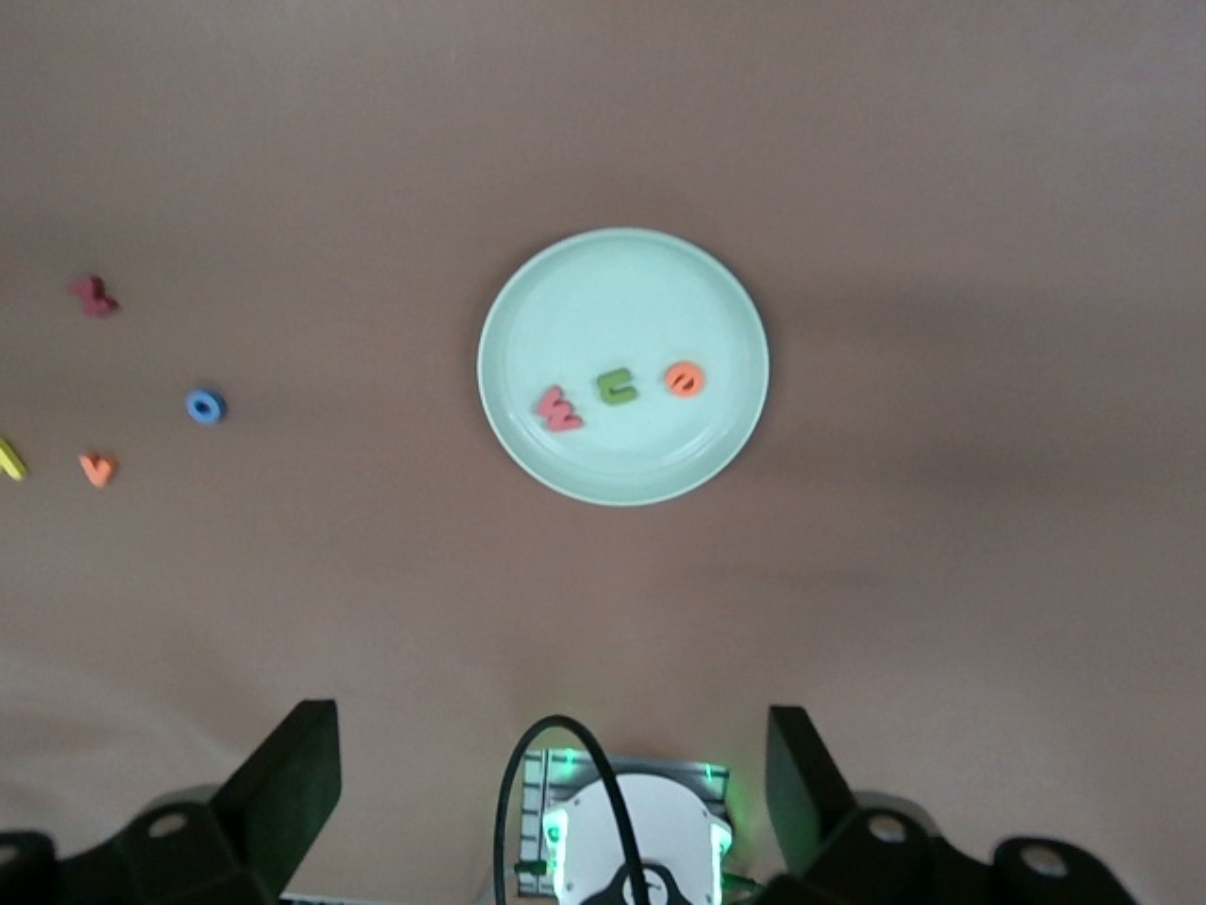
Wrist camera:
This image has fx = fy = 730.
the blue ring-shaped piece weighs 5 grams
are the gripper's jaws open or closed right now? open
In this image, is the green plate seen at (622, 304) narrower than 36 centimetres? yes
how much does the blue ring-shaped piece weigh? it weighs 5 grams.
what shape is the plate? round
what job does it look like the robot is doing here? putting small toy letters on a plate
